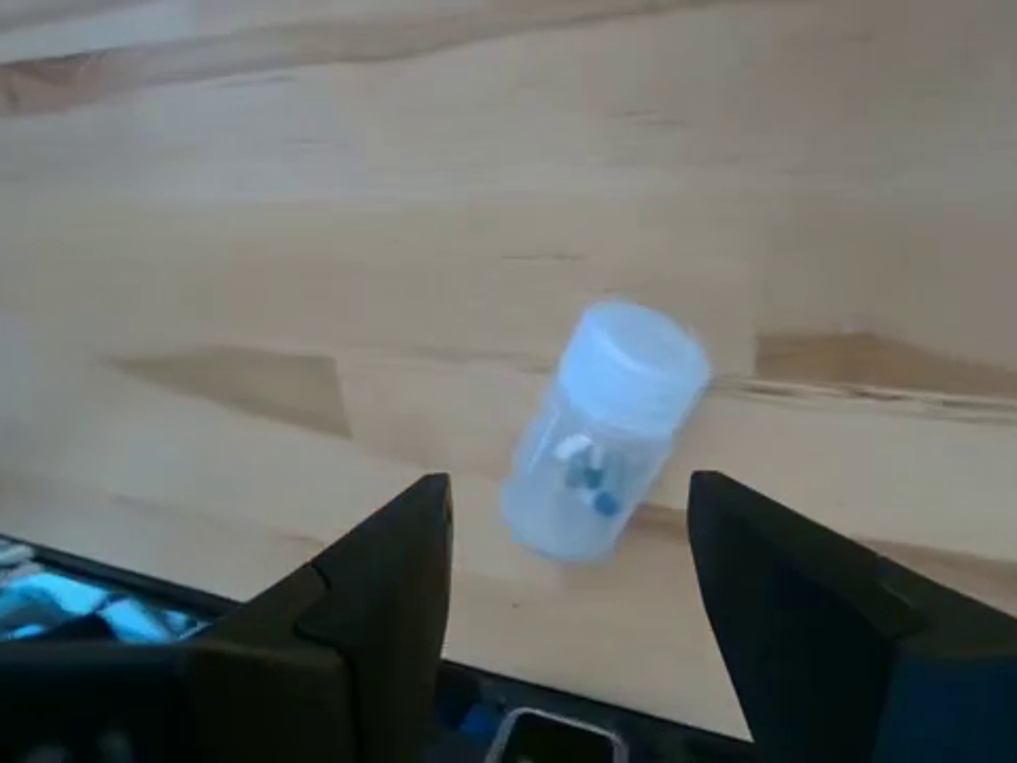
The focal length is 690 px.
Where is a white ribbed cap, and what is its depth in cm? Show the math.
Location: (636, 363)
Endpoints: (572, 338), (696, 400)
Apparent size = √((696 - 572)² + (400 - 338)²) = 139 px
Actual size ≈ 3.4 cm
Depth = focal length · actual size / apparent size = 690 · 3.4 / 139 = 16.9 cm
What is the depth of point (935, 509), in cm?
16.3
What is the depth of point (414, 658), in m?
0.080
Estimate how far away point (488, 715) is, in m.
0.261
